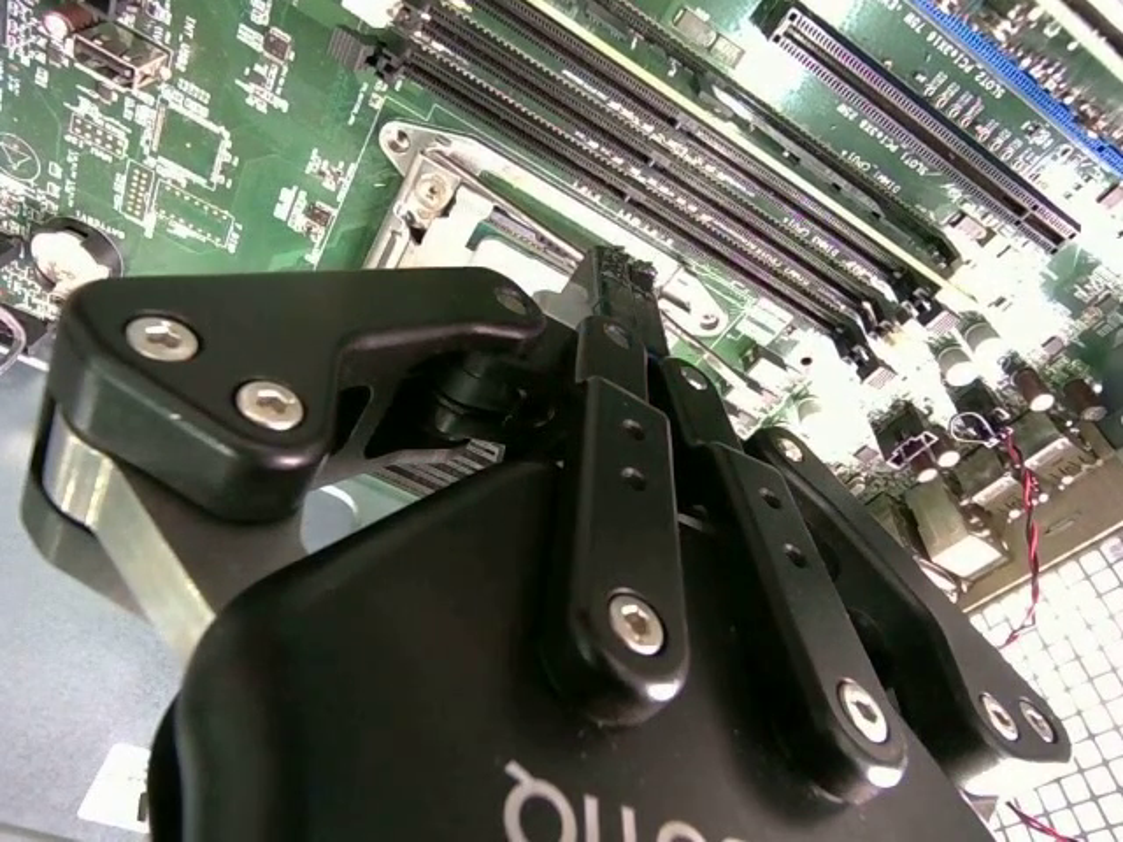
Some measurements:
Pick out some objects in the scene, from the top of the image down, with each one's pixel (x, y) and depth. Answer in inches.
1. green computer motherboard: [857, 216]; 6.6 in
2. red and black wire: [1030, 486]; 8.2 in

